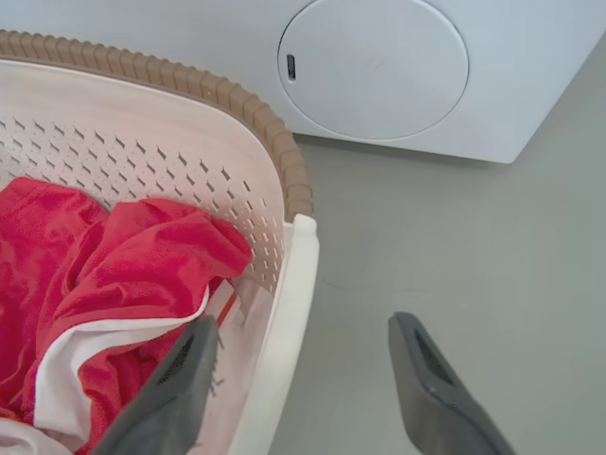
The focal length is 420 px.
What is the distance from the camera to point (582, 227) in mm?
291

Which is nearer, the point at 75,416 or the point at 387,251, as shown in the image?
the point at 75,416

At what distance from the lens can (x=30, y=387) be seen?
0.200 m

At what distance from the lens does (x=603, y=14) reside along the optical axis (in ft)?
0.563

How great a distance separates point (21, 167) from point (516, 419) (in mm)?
335

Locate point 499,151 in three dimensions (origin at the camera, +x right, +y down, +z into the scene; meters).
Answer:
(0.122, -0.047, 0.268)

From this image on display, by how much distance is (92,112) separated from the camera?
199 mm

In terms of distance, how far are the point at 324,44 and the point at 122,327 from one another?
168mm

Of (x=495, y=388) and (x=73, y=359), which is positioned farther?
(x=495, y=388)

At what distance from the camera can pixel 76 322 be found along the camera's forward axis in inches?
7.11

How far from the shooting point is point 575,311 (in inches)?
10.73

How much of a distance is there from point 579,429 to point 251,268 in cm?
22.0

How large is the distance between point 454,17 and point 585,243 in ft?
0.624

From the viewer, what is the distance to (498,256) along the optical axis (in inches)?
11.28

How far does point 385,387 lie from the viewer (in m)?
0.252

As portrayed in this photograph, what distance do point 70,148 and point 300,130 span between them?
14.0cm

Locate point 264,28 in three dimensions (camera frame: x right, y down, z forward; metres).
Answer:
(-0.020, -0.100, 0.218)

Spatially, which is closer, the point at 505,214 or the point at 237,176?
the point at 237,176

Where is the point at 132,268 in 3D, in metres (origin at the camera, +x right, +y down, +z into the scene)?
(-0.079, 0.019, 0.193)

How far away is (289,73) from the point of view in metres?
0.245
